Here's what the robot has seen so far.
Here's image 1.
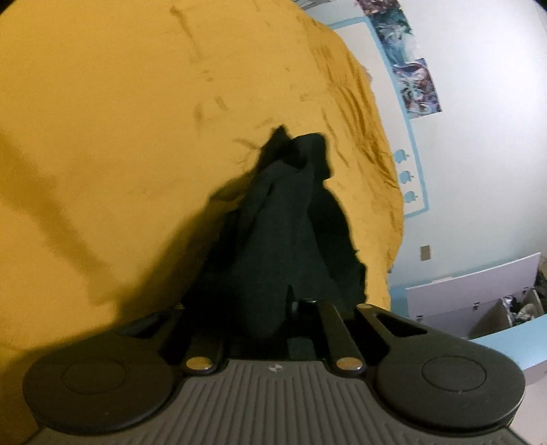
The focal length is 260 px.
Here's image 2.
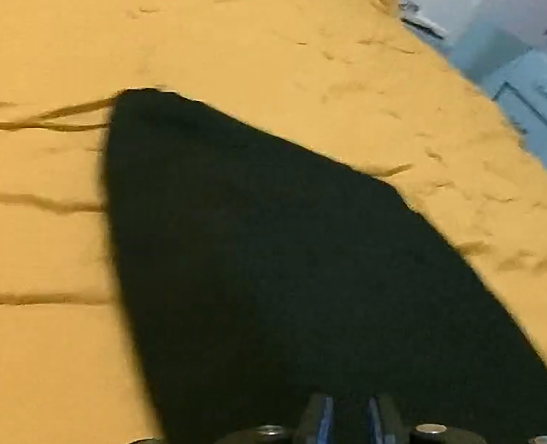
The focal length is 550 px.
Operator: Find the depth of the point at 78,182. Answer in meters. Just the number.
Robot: 0.41
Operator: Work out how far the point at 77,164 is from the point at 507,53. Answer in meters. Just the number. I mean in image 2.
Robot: 2.28
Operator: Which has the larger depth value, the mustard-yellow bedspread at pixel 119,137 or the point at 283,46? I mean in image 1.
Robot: point at 283,46
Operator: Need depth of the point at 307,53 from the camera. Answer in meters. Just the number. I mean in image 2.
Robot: 0.89
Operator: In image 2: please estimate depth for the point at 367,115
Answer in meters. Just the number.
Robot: 0.77
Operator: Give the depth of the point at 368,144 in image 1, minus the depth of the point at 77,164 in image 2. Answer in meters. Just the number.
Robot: 1.02
